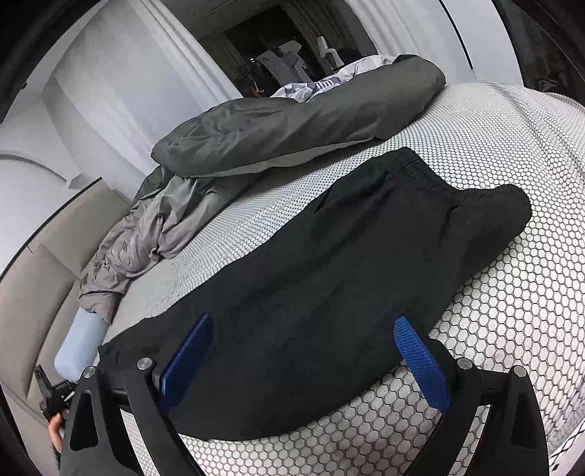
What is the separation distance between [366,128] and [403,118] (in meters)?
0.107

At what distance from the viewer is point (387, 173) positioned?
10.17 inches

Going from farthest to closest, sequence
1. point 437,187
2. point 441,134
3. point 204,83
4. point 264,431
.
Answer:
point 204,83 > point 441,134 > point 437,187 > point 264,431

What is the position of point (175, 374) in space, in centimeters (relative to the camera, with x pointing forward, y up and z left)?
(6.5, -5.0, 4.5)

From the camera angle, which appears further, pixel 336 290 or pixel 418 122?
pixel 418 122

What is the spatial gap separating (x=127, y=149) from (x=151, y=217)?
1333 mm

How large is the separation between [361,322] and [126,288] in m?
1.100

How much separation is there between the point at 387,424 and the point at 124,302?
3.443ft

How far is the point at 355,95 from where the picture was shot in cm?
43.7

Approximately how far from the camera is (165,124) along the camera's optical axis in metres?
1.456

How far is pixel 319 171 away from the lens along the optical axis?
20.86 inches

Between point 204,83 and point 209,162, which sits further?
point 204,83

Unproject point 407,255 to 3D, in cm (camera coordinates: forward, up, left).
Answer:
(17.9, -1.4, -10.0)

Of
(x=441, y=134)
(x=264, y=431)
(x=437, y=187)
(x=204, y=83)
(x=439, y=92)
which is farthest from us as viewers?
(x=204, y=83)

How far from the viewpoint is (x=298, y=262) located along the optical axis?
26.3 cm

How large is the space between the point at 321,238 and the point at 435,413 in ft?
0.701

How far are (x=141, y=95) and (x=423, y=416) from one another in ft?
7.094

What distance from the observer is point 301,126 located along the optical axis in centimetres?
46.1

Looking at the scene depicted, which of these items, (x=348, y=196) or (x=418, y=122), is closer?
(x=348, y=196)

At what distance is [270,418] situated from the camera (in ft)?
0.492

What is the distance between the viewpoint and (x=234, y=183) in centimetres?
70.7

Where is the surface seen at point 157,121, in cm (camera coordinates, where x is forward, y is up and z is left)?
(142.2, 95.9, 110.3)

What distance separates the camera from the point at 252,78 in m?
2.746
